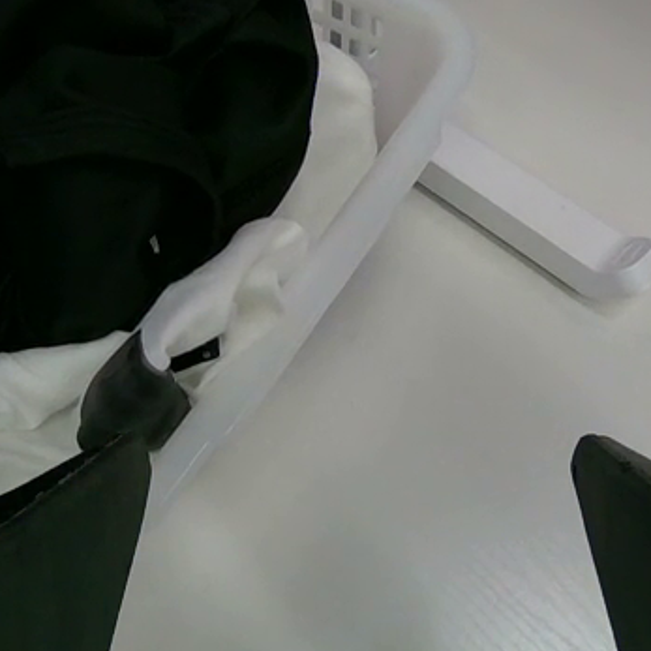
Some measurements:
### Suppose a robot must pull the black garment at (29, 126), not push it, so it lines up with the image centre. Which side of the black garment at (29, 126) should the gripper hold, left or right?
right

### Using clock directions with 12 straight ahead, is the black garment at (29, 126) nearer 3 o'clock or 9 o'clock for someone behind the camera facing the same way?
9 o'clock

